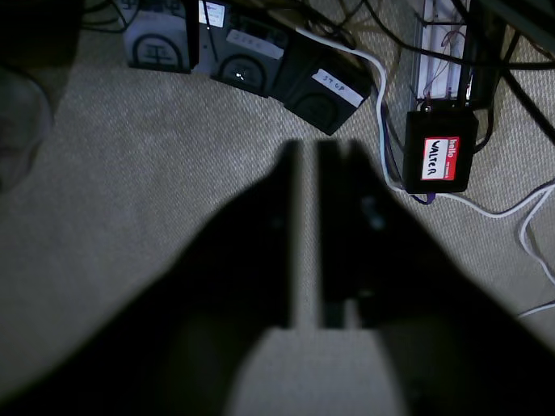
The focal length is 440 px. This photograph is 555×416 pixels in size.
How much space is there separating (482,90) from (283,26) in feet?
1.008

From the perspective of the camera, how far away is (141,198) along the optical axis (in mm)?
844

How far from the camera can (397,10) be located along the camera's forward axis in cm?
61.2

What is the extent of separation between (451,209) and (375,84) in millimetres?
315

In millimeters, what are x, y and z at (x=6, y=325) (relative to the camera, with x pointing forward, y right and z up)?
(1095, -631, -275)

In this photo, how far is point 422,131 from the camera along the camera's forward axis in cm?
64.2

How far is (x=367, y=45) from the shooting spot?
64.7cm

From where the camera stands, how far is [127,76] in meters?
0.710

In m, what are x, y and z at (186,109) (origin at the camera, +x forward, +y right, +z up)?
(0.731, -0.147, 0.162)

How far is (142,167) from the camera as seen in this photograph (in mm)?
804

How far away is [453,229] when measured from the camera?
33.80 inches

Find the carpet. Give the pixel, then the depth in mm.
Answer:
(132,167), 806 mm

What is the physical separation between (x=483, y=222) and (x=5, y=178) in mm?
856

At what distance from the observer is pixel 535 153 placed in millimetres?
745

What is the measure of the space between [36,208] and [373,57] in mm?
684

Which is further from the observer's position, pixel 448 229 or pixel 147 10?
pixel 448 229
